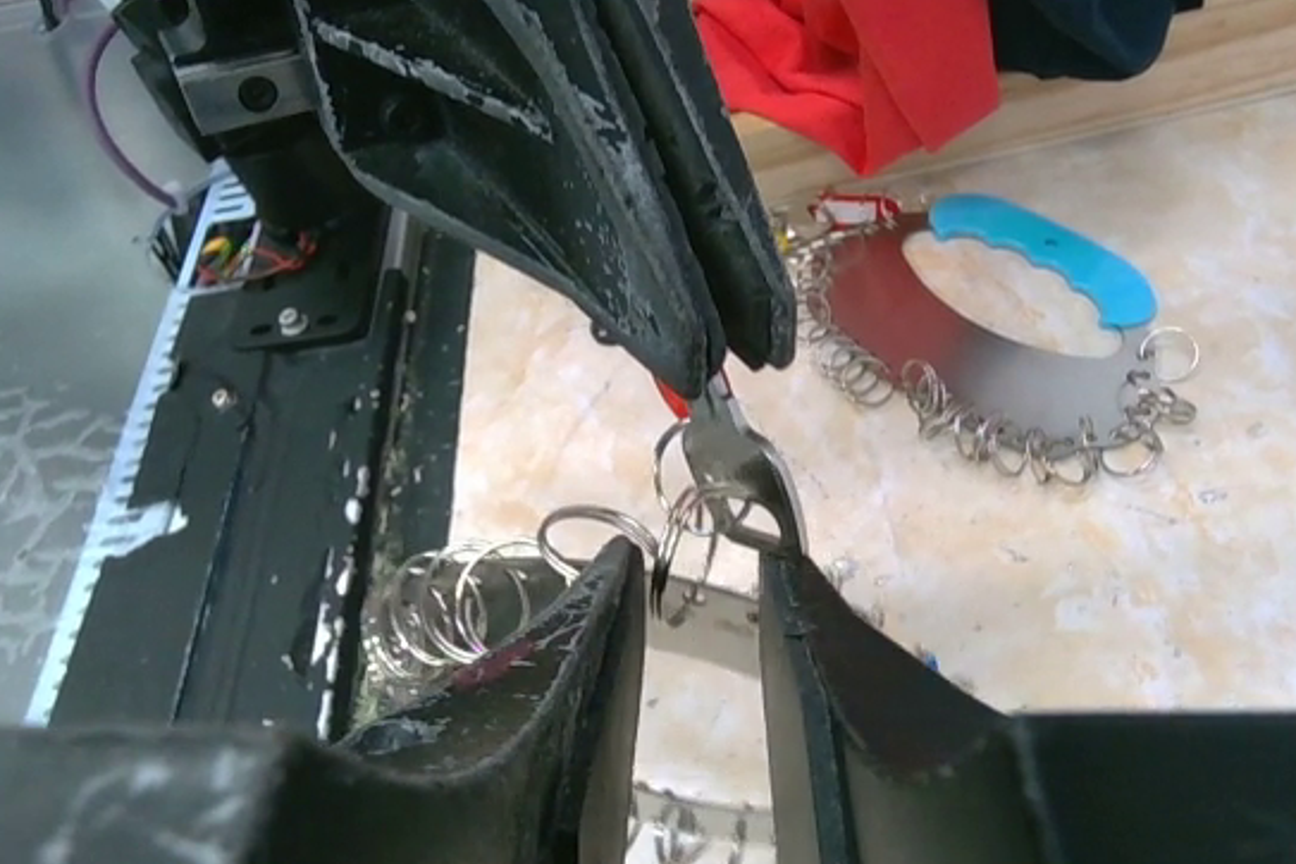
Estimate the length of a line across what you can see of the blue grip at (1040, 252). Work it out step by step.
Actual size ≈ 11.5 cm
Opposite edges: (941, 199), (1153, 313)
Apparent size = √((1153 − 941)² + (313 − 199)²) = 241 px
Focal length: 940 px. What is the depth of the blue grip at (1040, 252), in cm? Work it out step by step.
Distance from the camera = focal length × actual size ÷ apparent size = 940 × 11.5 ÷ 241 = 44.9 cm
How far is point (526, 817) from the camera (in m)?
0.065
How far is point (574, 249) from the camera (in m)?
0.127
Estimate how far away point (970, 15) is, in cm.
36.9
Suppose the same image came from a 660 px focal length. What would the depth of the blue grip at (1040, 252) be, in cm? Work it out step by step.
Distance from the camera = focal length × actual size ÷ apparent size = 660 × 11.5 ÷ 241 = 31.5 cm
